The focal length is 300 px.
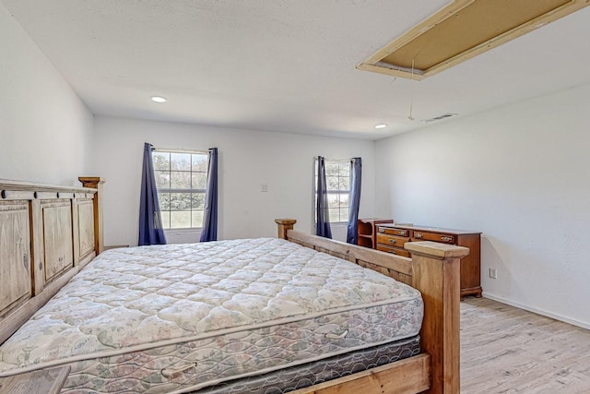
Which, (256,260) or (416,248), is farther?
(256,260)

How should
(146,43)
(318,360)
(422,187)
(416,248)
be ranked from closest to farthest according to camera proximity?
1. (318,360)
2. (416,248)
3. (146,43)
4. (422,187)

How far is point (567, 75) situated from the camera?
2539mm

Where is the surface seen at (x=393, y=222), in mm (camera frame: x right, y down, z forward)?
(1626, 428, 5016)

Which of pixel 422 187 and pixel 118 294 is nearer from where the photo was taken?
pixel 118 294

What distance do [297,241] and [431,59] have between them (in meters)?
1.98

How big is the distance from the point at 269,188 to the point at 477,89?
2958 mm

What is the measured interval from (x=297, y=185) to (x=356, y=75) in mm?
2576

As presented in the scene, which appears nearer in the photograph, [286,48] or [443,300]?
[443,300]

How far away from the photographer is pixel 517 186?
10.9 feet

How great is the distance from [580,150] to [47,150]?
4.53m

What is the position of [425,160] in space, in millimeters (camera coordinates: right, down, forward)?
(1945, -550, 4516)

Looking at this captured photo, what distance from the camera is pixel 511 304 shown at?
10.9ft

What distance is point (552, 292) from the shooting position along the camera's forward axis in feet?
9.84

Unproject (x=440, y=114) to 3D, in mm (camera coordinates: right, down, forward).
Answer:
(1800, -1017, 3754)

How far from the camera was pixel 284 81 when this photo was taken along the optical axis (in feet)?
8.75

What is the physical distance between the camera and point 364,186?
550 centimetres

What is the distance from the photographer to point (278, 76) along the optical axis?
2.54m

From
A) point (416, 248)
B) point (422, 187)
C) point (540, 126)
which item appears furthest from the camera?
point (422, 187)

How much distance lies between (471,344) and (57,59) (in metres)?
3.84

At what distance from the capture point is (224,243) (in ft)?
9.78

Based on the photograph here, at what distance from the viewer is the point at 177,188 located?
4.23 metres

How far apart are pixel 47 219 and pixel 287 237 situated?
2.14m
